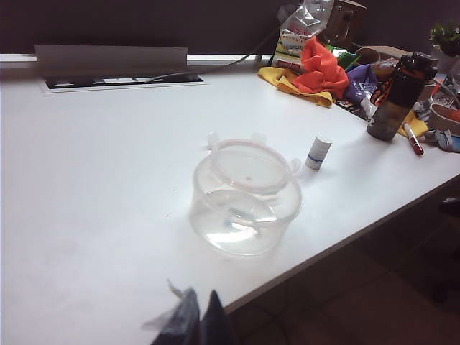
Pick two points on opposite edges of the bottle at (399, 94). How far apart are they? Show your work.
True size ≈ 8.7 cm
Edge pixels: (383, 84), (413, 104)
Size in the image = √((413 − 383)² + (104 − 84)²) = 36 px
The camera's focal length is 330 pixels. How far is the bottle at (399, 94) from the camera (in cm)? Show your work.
Depth = focal length × true size ÷ size in the image = 330 × 8.7 ÷ 36 = 79.7 cm
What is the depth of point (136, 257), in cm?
40.2
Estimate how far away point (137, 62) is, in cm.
82.9
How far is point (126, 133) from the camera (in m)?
0.606
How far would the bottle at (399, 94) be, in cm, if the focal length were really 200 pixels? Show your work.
Depth = focal length × true size ÷ size in the image = 200 × 8.7 ÷ 36 = 48.3 cm
